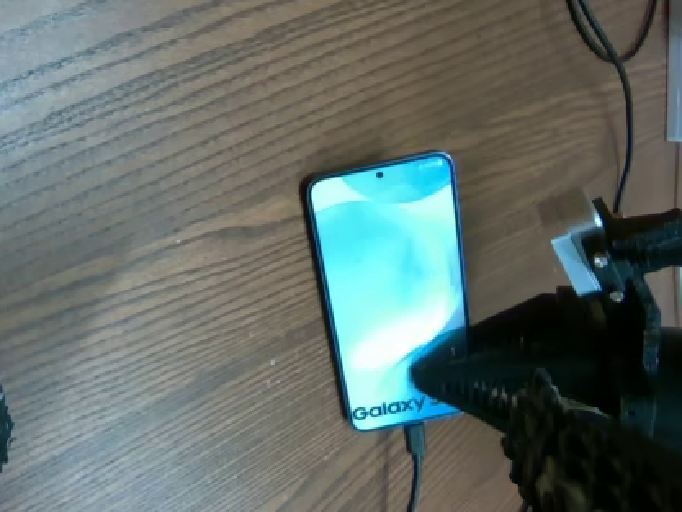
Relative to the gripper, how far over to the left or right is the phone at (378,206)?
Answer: Right by 58 mm
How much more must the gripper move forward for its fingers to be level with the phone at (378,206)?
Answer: Approx. 183 mm
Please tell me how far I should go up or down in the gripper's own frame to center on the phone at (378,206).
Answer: Down by 45 mm
